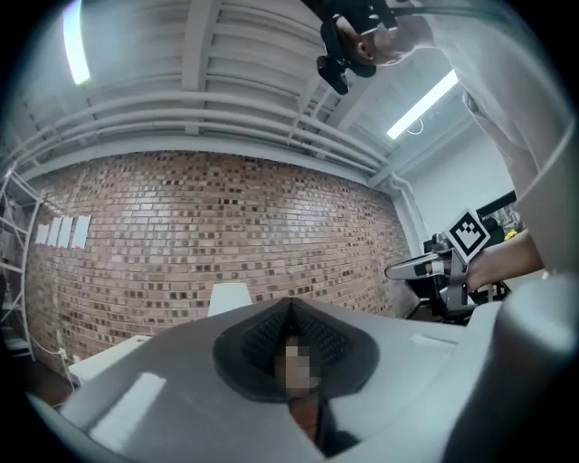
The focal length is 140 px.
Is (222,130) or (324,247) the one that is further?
(222,130)

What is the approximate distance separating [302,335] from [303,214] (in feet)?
4.262

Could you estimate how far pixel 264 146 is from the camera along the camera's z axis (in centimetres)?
151.4

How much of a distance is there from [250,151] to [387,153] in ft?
8.664

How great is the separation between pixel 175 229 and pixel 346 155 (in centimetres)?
247.7

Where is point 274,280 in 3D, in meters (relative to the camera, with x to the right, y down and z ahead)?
(-0.112, 0.388, 1.015)

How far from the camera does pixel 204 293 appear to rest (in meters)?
0.790

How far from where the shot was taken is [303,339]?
0.087m

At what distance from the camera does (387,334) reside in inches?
1.92

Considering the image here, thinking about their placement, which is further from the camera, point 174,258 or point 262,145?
point 262,145

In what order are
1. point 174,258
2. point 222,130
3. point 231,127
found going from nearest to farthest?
point 174,258 < point 231,127 < point 222,130

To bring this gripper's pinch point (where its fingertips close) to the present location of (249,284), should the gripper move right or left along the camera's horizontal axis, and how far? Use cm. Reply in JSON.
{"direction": "left", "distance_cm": 29.7}

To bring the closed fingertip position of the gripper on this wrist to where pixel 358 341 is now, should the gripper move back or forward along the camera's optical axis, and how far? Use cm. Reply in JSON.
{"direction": "back", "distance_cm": 6.1}

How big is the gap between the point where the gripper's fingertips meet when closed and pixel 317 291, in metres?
1.148

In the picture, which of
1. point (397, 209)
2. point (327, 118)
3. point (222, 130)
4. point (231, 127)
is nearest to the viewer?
point (231, 127)

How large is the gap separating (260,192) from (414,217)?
2.664m

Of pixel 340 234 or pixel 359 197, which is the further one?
pixel 359 197

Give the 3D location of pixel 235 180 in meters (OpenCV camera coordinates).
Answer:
(-0.499, -0.471, 1.188)

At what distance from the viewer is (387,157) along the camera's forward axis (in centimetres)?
207.6

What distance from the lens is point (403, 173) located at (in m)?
1.854

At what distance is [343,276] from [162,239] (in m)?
1.601

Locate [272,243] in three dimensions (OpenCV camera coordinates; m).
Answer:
(-0.135, 0.108, 1.117)

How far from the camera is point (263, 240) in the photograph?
1093mm

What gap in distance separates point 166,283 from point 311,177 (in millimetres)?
1769

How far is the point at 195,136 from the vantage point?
3.862 ft

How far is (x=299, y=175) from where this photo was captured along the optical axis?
155.3 centimetres

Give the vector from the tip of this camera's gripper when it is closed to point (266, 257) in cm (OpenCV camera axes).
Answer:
(-18.7, 15.7, 94.6)
